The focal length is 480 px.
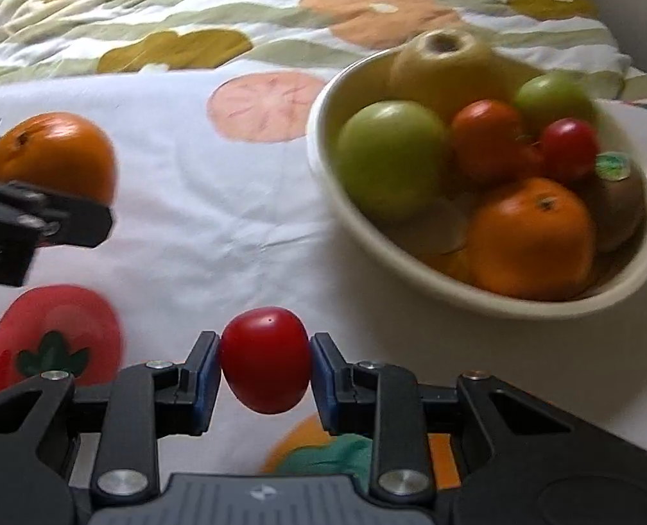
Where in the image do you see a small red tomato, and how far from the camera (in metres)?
(266, 359), 0.130 metres

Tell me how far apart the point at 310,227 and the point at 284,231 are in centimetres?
1.3

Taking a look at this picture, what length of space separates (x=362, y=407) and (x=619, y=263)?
0.595ft

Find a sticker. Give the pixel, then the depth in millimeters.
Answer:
(613, 166), 210 millimeters

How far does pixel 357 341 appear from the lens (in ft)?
0.672

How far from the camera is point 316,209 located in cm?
24.6

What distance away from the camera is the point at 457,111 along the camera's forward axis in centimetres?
23.2

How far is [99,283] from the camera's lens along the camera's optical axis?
216mm

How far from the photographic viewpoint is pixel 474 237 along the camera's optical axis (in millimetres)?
200

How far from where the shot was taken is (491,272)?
0.192m

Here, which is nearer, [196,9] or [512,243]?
[512,243]

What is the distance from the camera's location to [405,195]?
206mm

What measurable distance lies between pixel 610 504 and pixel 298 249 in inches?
7.60

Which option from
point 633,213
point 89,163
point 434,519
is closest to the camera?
point 434,519

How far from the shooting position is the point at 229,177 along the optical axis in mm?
259

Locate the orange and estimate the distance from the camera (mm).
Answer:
(53, 154), 154 mm

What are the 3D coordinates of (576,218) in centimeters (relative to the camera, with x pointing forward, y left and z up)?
(18.2, -10.8, 1.7)

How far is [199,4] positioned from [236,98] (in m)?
0.615

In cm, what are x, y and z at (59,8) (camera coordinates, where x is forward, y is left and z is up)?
(79.5, 54.8, 54.1)

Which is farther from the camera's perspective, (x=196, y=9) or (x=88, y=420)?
(x=196, y=9)
